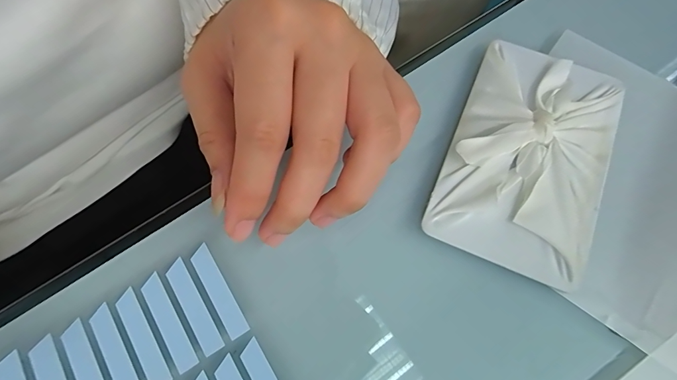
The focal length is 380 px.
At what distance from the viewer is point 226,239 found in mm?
177

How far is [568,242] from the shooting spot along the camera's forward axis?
6.39 inches

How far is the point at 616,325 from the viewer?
0.514ft

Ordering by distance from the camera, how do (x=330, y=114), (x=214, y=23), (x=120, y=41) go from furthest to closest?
1. (x=120, y=41)
2. (x=214, y=23)
3. (x=330, y=114)

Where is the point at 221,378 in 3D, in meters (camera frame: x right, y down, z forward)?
(-0.047, 0.076, 0.152)

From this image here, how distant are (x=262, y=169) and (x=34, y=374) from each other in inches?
4.81

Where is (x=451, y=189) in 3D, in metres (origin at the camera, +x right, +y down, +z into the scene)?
(0.052, 0.000, 0.173)

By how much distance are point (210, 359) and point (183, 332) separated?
0.016 meters

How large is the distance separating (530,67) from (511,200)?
0.075m

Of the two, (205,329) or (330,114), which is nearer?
(330,114)

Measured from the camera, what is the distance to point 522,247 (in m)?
0.163

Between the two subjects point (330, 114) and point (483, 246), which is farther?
point (483, 246)

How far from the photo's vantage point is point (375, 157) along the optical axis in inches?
5.30

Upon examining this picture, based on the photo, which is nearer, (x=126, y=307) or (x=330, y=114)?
(x=330, y=114)

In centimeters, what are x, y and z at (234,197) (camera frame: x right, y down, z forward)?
(-3.9, 0.3, 14.3)

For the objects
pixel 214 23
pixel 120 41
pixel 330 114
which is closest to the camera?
pixel 330 114

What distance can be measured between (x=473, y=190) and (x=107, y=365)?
0.170m

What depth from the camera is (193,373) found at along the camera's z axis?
0.152 meters

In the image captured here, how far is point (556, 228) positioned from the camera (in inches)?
6.45

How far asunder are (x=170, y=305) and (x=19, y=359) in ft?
0.191

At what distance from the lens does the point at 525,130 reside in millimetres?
172

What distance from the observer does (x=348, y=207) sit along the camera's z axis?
0.148 m

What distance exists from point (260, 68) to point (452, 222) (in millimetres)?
103
